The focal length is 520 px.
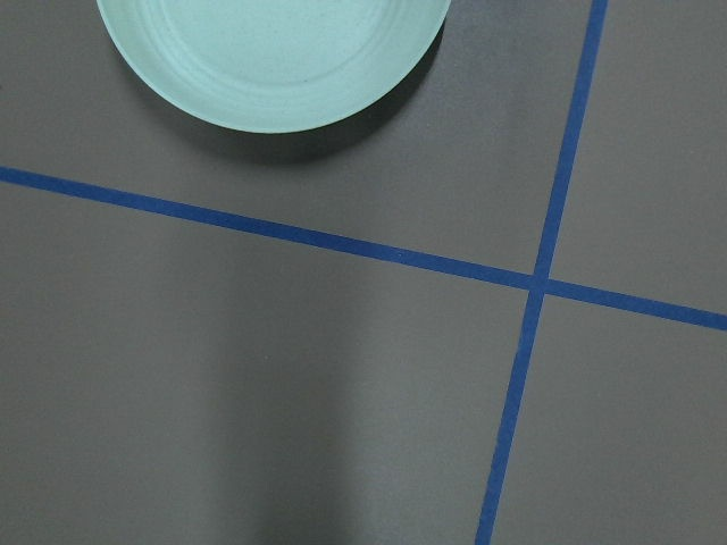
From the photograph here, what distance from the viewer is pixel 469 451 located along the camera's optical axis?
0.353m

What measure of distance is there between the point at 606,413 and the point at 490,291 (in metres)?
0.113

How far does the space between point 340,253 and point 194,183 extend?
10.9 cm

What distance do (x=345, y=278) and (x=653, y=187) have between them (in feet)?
0.695

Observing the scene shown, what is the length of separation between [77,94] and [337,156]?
18.2 cm

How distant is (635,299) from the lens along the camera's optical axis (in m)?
0.347

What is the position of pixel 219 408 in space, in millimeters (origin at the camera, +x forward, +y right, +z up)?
(358, -98, -94)

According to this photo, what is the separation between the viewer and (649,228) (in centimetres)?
34.5

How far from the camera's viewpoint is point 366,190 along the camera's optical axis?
351 millimetres

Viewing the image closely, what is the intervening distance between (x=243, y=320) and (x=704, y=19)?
36.4 cm

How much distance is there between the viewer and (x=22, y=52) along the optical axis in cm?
35.6

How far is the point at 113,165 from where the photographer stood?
1.166ft

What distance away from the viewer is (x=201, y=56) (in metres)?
0.342

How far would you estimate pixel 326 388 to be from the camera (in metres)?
0.355

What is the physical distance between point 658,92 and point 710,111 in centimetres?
3.6

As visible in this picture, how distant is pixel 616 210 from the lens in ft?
1.134

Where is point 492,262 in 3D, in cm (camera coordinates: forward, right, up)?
(34.9, 8.6, 0.5)

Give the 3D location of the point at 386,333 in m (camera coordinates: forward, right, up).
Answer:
(0.353, 0.015, -0.042)
